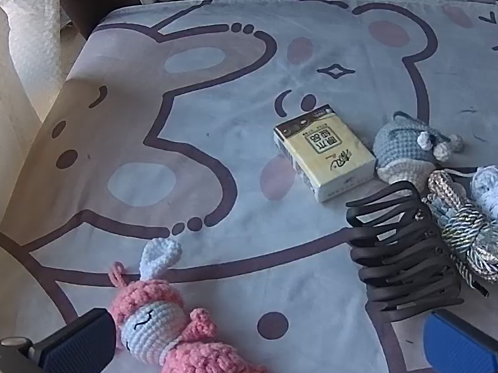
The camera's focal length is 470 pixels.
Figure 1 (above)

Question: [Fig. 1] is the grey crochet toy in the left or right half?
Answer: right

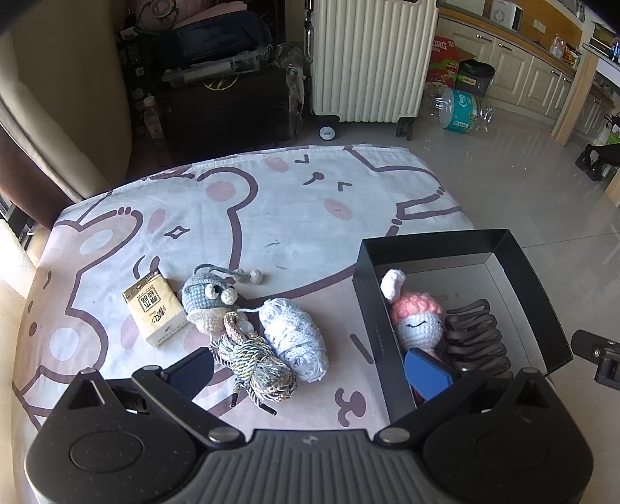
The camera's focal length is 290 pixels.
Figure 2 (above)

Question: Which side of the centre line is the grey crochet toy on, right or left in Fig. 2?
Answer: left

